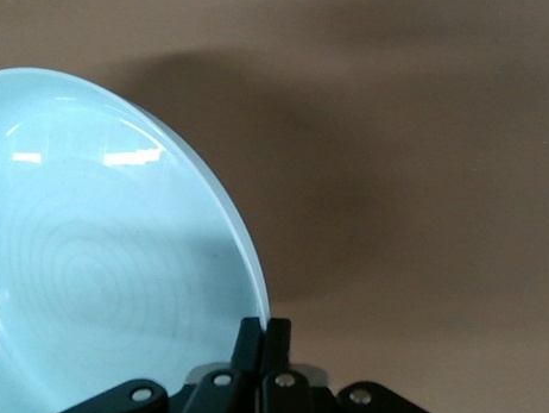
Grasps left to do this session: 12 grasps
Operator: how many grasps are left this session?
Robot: 12 grasps
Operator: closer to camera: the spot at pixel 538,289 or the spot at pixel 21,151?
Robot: the spot at pixel 21,151
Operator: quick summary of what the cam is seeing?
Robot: A shiny light blue plate or shallow dish, partly out of frame on the left, against a plain brown surface, with black gripper fingers at its edge.
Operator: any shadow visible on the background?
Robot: Yes, there is.
